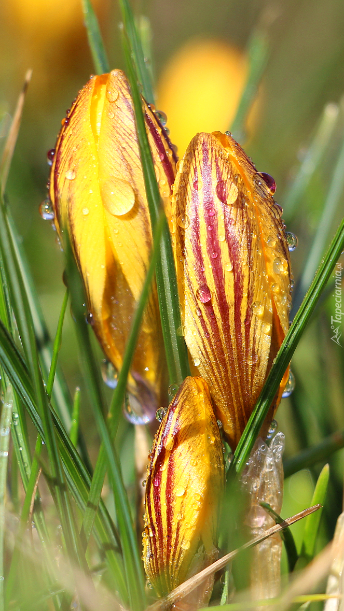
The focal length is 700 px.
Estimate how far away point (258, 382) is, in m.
0.060
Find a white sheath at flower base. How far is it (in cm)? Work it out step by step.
Location: (259, 519)
Edges: (263, 599), (264, 442)
Span in the image = √((264 − 263)² + (599 − 442)²) = 157 px
Real span ≈ 1.4 cm
Distance = focal length × real span / span in the image = 700 × 1.4 / 157 = 6.2 cm
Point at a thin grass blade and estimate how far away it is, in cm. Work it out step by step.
Location: (166, 245)
Edges: (124, 33), (180, 382)
Span in the image = √((180 − 124)² + (382 − 33)²) = 353 px
Real span ≈ 3.0 cm
Distance = focal length × real span / span in the image = 700 × 3.0 / 353 = 5.9 cm
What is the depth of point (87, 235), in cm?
6.1
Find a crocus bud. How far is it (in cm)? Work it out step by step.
Location: (113, 218)
Edges: (96, 77), (150, 416)
Span in the image = √((150 − 96)² + (416 − 77)²) = 343 px
Real span ≈ 3.0 cm
Distance = focal length × real span / span in the image = 700 × 3.0 / 343 = 6.1 cm
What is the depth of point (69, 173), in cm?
6.1
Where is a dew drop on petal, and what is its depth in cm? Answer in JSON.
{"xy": [118, 196], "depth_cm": 6.1}
